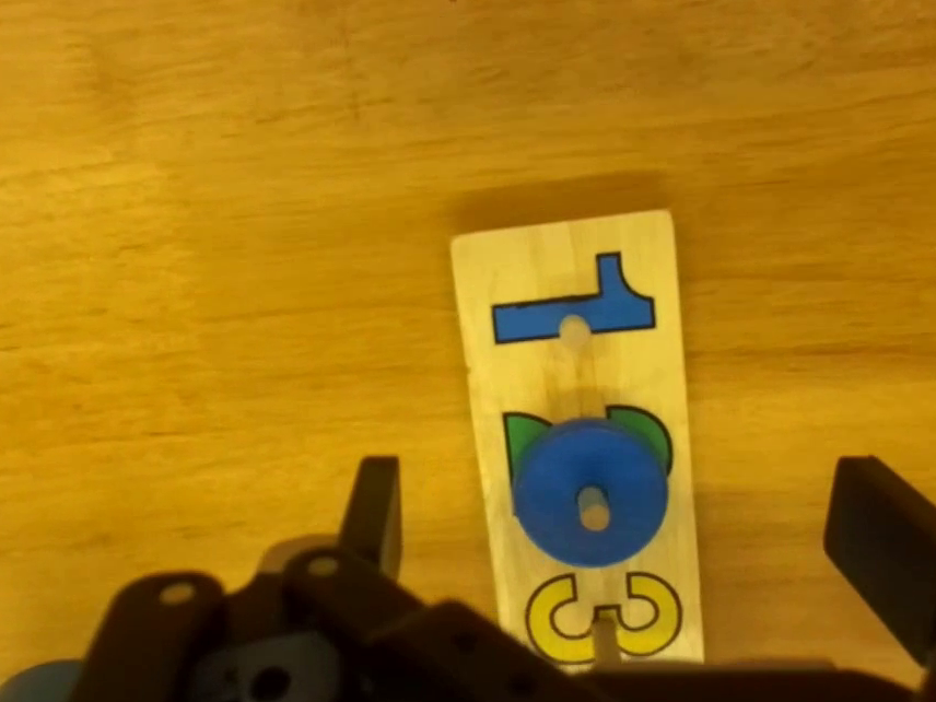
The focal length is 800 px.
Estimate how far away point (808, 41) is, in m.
0.189
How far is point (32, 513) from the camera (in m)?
0.231
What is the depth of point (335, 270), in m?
0.209
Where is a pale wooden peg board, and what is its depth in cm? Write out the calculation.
Location: (525, 264)
Edge pixels: (560, 223), (600, 603)
Span in pixels = √((600 - 560)² + (603 - 223)²) = 382 px
Actual span ≈ 10.2 cm
Depth = focal length × actual span / span in pixels = 800 × 10.2 / 382 = 21.4 cm
